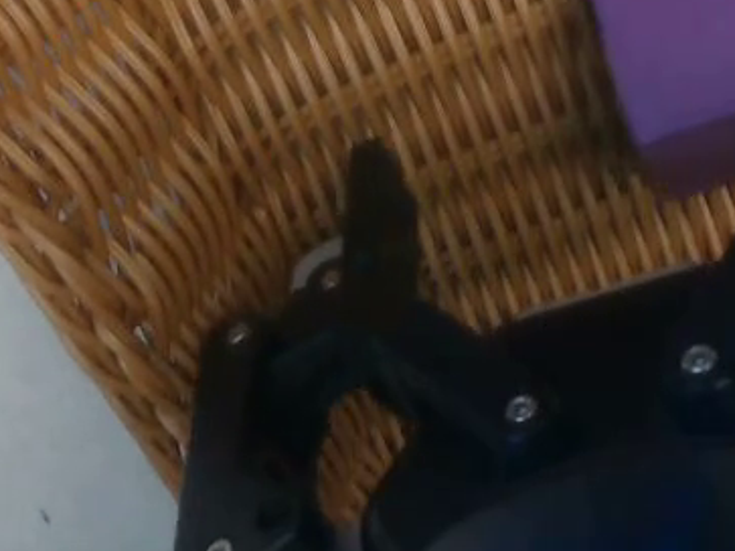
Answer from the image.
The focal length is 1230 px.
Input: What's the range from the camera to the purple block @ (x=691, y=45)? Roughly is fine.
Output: 23 centimeters
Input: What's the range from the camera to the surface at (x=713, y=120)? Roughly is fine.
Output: 23 centimeters
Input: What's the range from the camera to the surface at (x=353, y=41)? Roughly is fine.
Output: 27 centimeters
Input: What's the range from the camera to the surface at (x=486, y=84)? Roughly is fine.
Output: 27 centimeters
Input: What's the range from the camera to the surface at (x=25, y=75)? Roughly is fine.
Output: 24 centimeters
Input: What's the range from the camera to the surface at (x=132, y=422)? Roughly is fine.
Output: 26 centimeters
